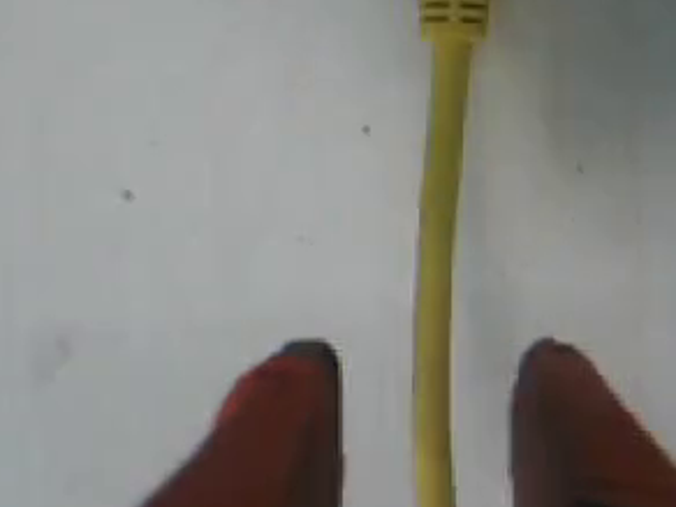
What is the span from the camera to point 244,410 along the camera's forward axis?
10.1 cm

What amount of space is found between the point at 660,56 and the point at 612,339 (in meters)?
0.039

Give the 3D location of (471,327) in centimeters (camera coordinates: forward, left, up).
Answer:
(16.6, -1.9, -1.1)

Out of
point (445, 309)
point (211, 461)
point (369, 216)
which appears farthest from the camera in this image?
point (369, 216)

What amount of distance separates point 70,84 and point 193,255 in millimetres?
39

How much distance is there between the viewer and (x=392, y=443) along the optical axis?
0.174 metres

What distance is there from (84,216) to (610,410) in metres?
0.121

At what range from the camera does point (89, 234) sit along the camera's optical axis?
20.0 cm

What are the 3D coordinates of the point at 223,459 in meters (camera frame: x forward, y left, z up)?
(0.093, 0.009, -0.016)

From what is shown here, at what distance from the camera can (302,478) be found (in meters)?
0.097

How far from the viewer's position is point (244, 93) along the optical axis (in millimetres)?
182

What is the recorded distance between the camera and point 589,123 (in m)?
0.155

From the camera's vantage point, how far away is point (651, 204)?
151mm

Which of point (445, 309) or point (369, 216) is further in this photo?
point (369, 216)

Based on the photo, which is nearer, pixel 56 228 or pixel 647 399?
pixel 647 399

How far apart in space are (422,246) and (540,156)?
0.022 metres

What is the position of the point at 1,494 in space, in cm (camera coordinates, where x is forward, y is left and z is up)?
(21.3, 5.9, -4.2)

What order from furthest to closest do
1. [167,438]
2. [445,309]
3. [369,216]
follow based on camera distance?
[167,438], [369,216], [445,309]

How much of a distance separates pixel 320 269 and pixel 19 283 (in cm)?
6.1

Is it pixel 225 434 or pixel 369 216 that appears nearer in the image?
pixel 225 434

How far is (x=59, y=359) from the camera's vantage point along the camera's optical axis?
0.205 meters

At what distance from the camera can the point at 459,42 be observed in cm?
15.1

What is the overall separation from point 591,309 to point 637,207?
0.016 metres
